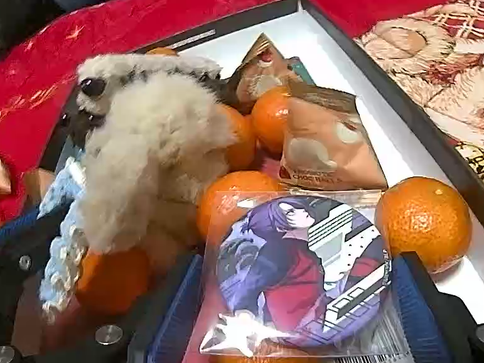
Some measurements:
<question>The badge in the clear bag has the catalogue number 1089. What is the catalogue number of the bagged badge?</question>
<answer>The bagged badge's catalogue number is 1089.</answer>
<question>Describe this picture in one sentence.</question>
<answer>A gripper holds a round anime badge in a clear bag over a black-edged white box containing oranges, small wrapped snacks and a fluffy plush toy.</answer>
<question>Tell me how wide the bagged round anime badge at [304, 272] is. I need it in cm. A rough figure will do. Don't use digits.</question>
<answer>Five centimetres.</answer>
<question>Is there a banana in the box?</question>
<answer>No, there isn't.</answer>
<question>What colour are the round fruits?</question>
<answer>Orange.</answer>
